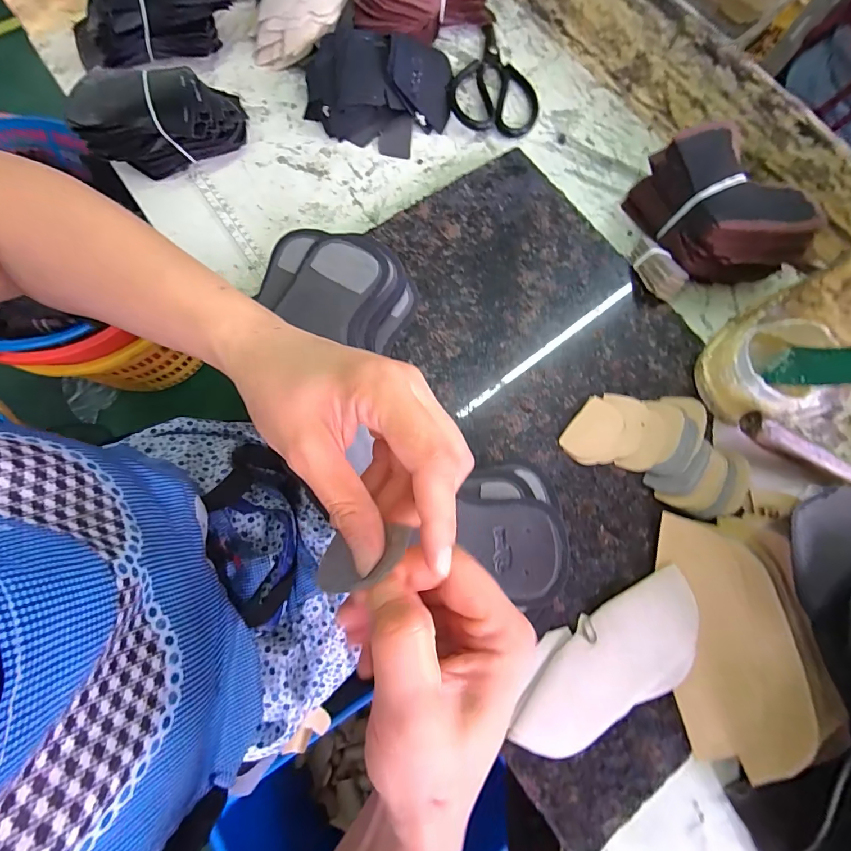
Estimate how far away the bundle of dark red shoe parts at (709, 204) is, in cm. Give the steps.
Edges: (671, 140), (796, 264)
Physical span: about 17.1 cm
Span in the image = sqrt((796 - 671)^2 + (264 - 140)^2) = 176 px
Focal length: about 410 px
Distance = focal length * physical span / span in the image = 410 * 17.1 / 176 = 39.8 cm
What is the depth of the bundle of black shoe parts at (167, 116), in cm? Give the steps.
Edges: (66, 121), (247, 116)
Physical span: about 18.4 cm
Span in the image = sqrt((247 - 66)^2 + (121 - 116)^2) = 181 px
Distance = focal length * physical span / span in the image = 410 * 18.4 / 181 = 41.7 cm
